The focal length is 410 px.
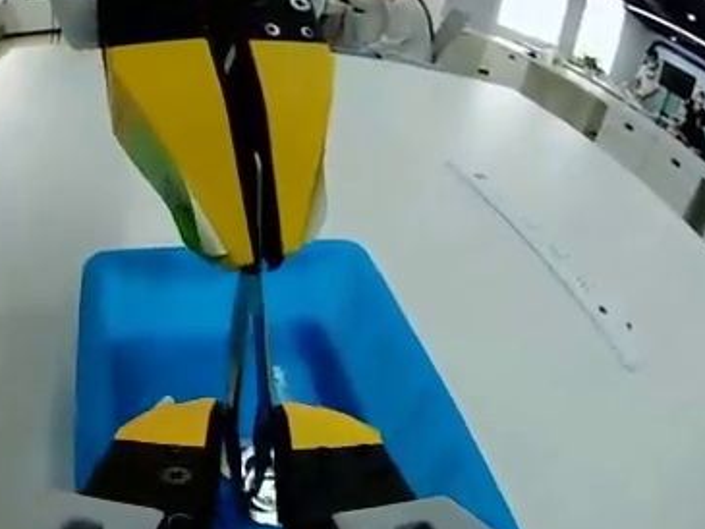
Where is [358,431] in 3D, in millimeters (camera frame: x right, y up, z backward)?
(3, -40, -93)

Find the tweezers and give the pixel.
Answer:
(252,327)

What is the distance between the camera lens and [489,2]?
3586 mm

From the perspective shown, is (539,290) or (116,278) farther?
(539,290)

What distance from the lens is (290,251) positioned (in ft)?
0.262

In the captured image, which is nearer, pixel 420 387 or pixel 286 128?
pixel 286 128

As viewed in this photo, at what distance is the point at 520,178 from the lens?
18.59 inches

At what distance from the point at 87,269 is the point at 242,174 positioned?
9.6cm

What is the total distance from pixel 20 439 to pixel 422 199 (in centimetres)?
33.6

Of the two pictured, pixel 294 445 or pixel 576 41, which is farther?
pixel 576 41

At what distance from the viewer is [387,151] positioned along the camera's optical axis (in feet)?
1.374

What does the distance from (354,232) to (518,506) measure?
0.684ft

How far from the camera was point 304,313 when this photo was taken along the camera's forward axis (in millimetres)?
204

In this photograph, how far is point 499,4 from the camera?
365.4 centimetres

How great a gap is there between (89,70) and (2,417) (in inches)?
19.68

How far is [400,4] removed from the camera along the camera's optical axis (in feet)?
6.017

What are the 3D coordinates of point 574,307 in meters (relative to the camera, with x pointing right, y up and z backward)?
(0.184, -0.039, -0.298)

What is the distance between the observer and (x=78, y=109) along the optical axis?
330mm
